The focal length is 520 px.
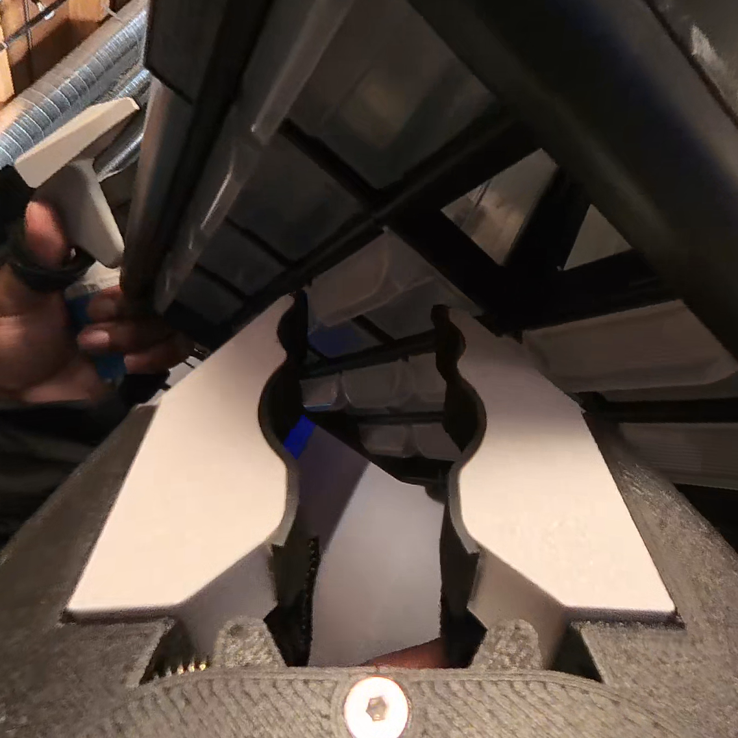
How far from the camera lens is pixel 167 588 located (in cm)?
6.6

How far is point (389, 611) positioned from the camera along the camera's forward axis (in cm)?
29.2

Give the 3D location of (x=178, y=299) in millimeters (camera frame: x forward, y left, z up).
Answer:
(258, 94, 34)

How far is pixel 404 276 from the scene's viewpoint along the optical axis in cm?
14.3

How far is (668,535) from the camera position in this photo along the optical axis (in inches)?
2.88

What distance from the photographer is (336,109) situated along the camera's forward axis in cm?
10.4

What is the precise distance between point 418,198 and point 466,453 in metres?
0.058

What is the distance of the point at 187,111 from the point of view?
4.36 inches

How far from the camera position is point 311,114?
11.0 centimetres

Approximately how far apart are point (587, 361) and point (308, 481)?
1.307ft

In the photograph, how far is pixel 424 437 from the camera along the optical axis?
10.06 inches

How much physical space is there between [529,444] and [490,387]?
0.016 m

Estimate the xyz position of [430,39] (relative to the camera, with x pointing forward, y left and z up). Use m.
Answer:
(0.079, -0.009, 0.051)

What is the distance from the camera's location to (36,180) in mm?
233

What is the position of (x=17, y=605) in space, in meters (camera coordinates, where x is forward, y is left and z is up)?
(0.064, 0.042, -0.028)
